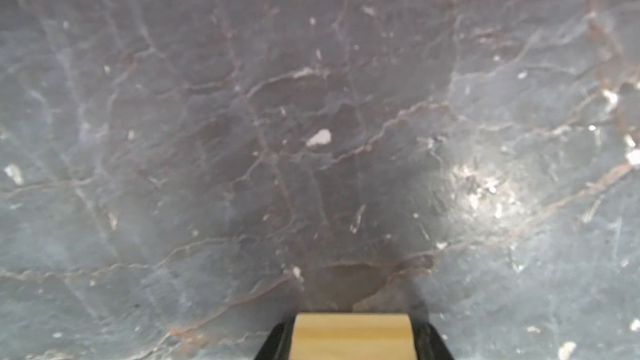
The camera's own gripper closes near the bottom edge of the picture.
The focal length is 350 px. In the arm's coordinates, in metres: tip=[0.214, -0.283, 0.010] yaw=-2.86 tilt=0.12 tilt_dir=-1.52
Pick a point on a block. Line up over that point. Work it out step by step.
Block: at (352, 357)
Where the gripper would land: (352, 344)
Offset right in the image: about 0.000 m
Offset up in the image: about 0.010 m (measured parallel to the ground, though from here the point appears below the landing spot)
Image right, in the arm's axes = (cos(yaw), sin(yaw)) = (cos(-2.86), sin(-2.86)) = (-0.961, -0.278)
Image up, in the arm's axes = (-sin(yaw), cos(yaw)) = (0.278, -0.961)
Move = offset right * image right + offset up * image up = 0.000 * (-0.961, -0.278) + 0.010 * (0.278, -0.961) = (0.003, -0.010) m
Goal = tip + move = (0.214, -0.283) + (0.003, -0.010) = (0.217, -0.293) m
Distance to move = sqrt(0.003^2 + (-0.010)^2) = 0.010 m
Lined up before the move (within 0.02 m)? 0.010 < 0.02, so yes
